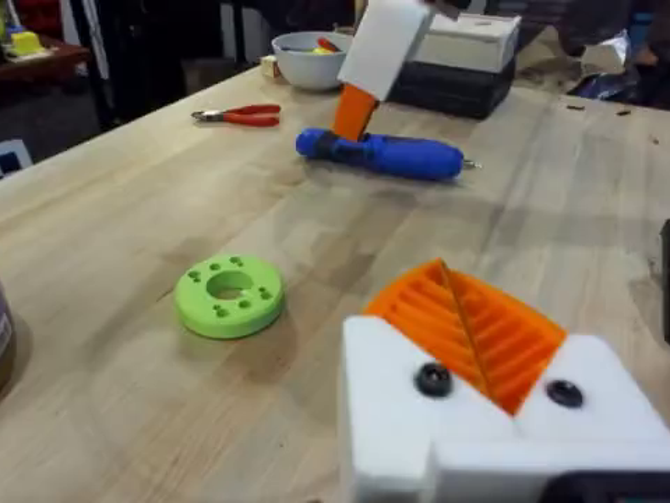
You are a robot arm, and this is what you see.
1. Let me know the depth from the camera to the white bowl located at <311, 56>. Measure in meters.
0.806 m
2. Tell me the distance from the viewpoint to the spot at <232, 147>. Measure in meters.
0.687 m
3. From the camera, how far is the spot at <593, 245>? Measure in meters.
0.517 m
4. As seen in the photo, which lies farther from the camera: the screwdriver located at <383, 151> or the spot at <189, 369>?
The screwdriver located at <383, 151>
